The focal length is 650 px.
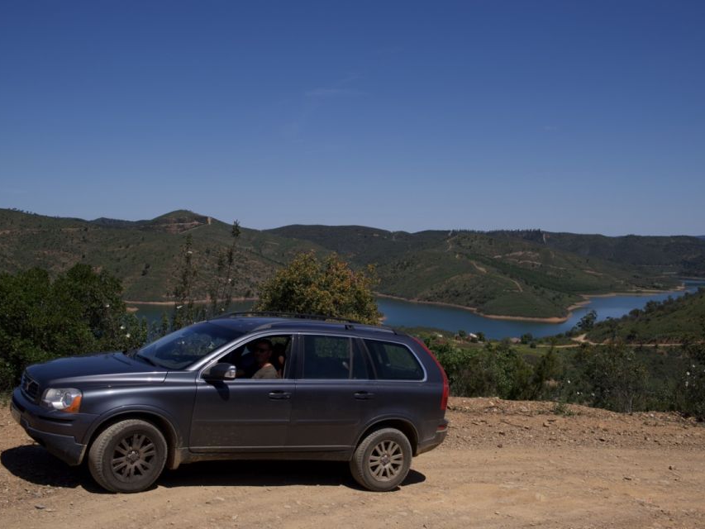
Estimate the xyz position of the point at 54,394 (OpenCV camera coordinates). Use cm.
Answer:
(-258, 113, 553)

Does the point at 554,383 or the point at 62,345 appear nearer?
the point at 62,345

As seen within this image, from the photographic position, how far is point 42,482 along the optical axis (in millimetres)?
5709

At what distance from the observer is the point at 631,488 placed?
7.54 m

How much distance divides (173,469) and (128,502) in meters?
0.65

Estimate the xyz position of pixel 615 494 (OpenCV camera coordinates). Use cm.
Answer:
(290, 255, 722)

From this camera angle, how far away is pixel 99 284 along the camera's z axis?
14415mm

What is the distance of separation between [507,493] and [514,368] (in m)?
18.8

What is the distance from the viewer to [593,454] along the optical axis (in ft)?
29.8

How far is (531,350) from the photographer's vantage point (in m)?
66.2

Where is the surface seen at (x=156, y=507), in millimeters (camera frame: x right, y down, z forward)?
(-1637, 2028, 5374)

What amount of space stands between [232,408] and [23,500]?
1.86 meters

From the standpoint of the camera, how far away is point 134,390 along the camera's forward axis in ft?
18.5

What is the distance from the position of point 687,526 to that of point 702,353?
34.1 ft

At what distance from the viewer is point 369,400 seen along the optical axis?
259 inches

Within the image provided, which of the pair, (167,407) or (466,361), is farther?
(466,361)

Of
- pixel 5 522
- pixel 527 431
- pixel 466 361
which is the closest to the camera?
pixel 5 522

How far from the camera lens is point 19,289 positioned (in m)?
11.8

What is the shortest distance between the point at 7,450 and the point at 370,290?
23.0 metres

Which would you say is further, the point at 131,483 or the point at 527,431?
the point at 527,431

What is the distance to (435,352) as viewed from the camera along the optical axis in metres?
20.3

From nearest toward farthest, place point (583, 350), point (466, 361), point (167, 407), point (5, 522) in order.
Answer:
point (5, 522) < point (167, 407) < point (466, 361) < point (583, 350)

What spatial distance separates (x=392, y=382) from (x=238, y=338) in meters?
1.68
